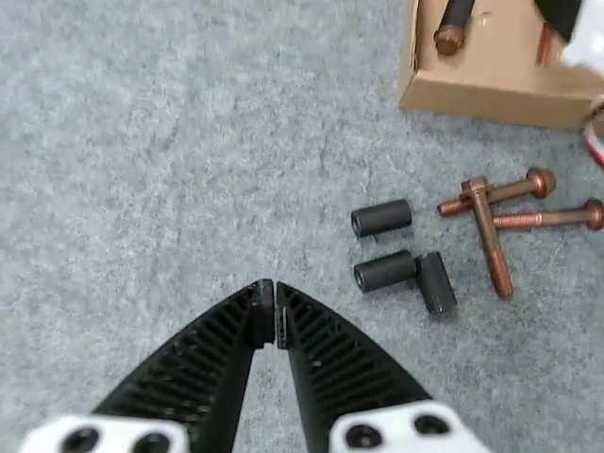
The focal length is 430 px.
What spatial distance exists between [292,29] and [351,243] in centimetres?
16.0

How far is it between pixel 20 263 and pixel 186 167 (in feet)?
0.383

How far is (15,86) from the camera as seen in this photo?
0.296 metres

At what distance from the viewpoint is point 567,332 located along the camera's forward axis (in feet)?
0.844

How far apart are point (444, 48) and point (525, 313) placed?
0.177 metres

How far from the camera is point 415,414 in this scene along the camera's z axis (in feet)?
0.251

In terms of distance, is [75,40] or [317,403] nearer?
[317,403]

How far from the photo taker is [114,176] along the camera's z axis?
27.9cm

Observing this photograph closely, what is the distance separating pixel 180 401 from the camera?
84 millimetres

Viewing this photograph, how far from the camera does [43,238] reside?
0.882 feet

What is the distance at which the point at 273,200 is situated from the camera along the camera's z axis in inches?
10.87

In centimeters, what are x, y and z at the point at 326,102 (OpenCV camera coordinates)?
(2.5, -8.2, 29.3)

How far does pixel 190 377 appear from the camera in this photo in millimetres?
91

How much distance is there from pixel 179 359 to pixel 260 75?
0.794 feet

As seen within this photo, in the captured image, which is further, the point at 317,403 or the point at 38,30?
the point at 38,30

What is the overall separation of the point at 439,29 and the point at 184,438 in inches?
11.53

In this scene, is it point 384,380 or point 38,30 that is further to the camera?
point 38,30

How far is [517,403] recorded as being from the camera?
24.8 cm

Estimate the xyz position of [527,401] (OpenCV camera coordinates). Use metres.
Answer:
(0.137, 0.104, 0.248)

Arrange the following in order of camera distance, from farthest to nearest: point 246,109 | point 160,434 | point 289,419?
point 246,109, point 289,419, point 160,434

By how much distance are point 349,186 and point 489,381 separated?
142 millimetres

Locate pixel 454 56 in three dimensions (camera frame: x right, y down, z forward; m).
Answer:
(0.112, -0.113, 0.295)

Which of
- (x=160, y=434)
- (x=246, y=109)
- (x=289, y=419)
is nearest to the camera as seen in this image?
(x=160, y=434)
